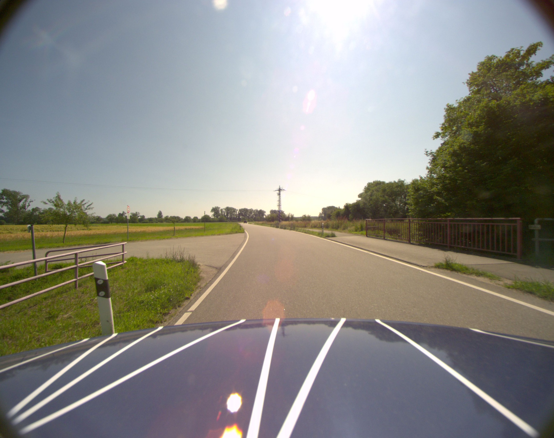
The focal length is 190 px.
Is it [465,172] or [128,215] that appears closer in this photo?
[465,172]

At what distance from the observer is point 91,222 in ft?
58.8

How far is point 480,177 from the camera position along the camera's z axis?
7.63 m

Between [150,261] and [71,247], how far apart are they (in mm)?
10001

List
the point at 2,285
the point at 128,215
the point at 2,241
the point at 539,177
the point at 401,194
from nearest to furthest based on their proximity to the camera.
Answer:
the point at 2,285 → the point at 539,177 → the point at 128,215 → the point at 2,241 → the point at 401,194

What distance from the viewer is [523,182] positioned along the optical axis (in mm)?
7239

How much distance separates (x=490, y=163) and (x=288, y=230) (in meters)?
21.7

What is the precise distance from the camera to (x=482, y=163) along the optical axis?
319 inches

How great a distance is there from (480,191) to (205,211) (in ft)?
116

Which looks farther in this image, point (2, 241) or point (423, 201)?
point (2, 241)

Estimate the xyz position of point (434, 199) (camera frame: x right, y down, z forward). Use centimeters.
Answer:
(744, -105, 923)

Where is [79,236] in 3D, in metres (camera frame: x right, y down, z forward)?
(-26.76, 2.00, 26.23)

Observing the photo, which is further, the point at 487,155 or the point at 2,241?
the point at 2,241

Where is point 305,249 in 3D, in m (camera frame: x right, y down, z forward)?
(1.40, 1.47, 10.12)

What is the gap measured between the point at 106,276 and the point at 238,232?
18.0m

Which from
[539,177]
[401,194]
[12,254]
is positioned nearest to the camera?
[539,177]

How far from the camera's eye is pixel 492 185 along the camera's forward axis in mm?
7221

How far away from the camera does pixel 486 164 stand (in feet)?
25.9

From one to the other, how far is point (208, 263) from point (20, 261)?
9452mm

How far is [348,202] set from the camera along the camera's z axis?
75683 mm

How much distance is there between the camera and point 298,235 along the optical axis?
741 inches

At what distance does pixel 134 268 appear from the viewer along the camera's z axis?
7.24 metres

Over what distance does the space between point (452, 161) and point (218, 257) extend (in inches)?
458
